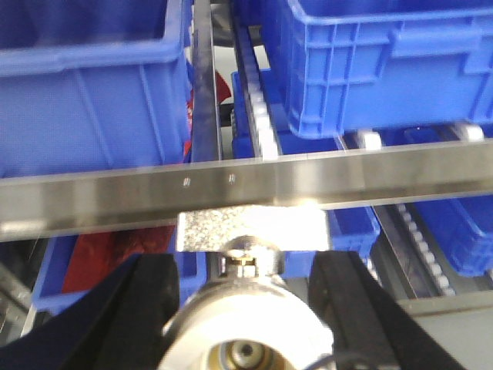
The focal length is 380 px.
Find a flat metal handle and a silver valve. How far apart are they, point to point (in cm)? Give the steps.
Flat metal handle: pixel (254, 230), depth: about 12.4 cm
Silver valve: pixel (248, 327), depth: about 9.4 cm
Difference across the image: about 1.9 cm
Depth difference = 12.4 - 9.4 = 3.0 cm
Distance = sqrt(difference across the image^2 + depth difference^2) = sqrt(1.9^2 + 3.0^2) = 3.6 cm
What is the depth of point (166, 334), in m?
0.094
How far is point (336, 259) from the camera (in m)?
0.108
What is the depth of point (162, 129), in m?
0.457
